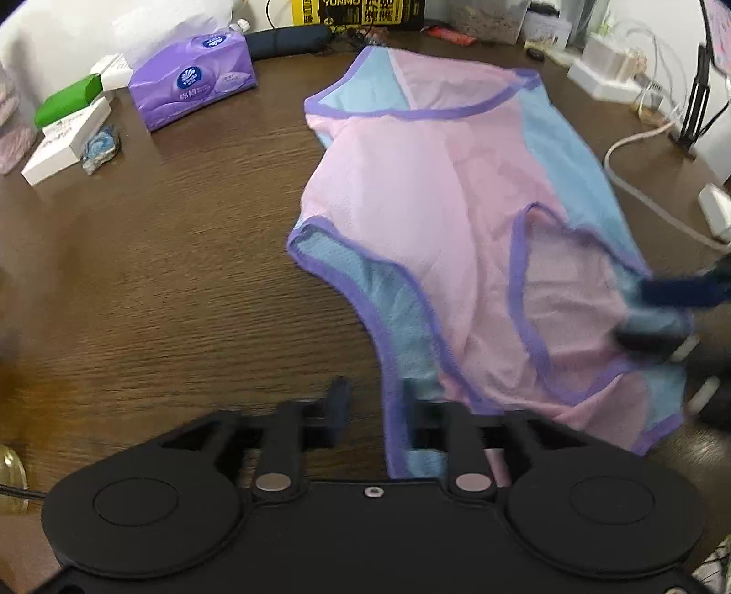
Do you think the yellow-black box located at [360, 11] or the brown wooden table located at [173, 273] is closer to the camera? the brown wooden table
